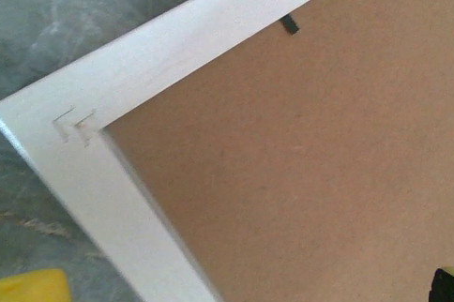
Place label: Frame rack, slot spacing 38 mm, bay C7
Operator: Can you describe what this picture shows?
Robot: It shows a corner of a white frame with a brown board inside it, lying on a grey marbled surface, with part of something yellow at the lower left.
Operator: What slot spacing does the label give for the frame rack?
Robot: 38 mm
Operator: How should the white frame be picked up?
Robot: Grip it firmly by one side rail
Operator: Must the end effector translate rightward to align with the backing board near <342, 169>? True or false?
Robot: true
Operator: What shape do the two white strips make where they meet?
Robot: An L-shaped corner
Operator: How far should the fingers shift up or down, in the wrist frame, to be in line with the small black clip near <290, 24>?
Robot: Target offset 54 millimeters up.
